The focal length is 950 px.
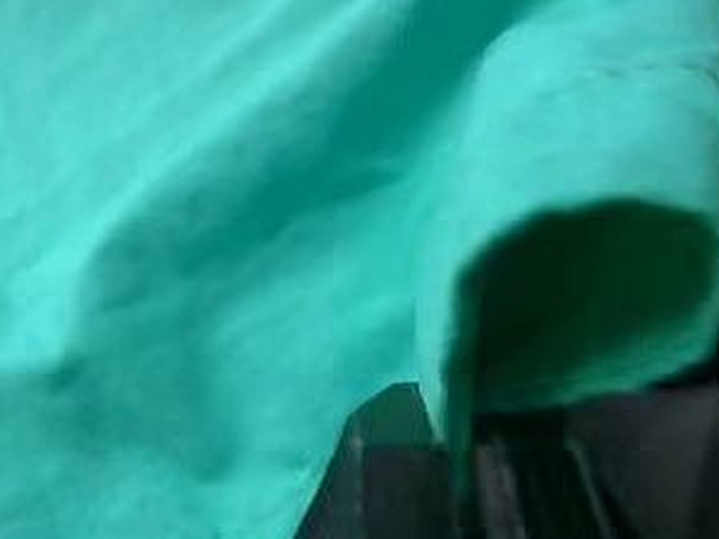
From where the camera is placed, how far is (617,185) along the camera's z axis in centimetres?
7.2

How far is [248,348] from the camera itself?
0.367 ft

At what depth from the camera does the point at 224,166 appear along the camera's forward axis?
4.65 inches

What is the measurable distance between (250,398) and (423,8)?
2.00 inches

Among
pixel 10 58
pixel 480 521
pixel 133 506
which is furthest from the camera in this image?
pixel 10 58

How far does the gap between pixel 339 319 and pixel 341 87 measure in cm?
2.8

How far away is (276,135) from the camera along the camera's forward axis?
11.7cm

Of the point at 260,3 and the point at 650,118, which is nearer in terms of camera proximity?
the point at 650,118

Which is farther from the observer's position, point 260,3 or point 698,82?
point 260,3

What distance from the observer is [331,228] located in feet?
0.38

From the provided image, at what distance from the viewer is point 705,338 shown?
0.262ft

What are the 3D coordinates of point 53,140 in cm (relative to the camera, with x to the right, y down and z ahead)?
(-4.6, -1.9, 14.3)

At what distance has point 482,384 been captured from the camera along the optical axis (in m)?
0.08

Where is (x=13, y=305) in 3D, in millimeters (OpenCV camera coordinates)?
(-47, 5, 126)

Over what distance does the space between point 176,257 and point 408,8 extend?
0.04 meters

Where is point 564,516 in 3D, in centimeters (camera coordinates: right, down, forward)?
(1.5, 1.8, 6.9)

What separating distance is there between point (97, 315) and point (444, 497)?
6.0cm

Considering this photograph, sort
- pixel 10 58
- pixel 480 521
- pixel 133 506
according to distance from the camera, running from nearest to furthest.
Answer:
pixel 480 521, pixel 133 506, pixel 10 58

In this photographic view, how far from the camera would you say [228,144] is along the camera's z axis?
118 mm

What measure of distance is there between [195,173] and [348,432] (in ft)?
0.17

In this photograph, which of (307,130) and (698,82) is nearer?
(698,82)

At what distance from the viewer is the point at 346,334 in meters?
0.11

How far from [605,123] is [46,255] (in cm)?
8.2
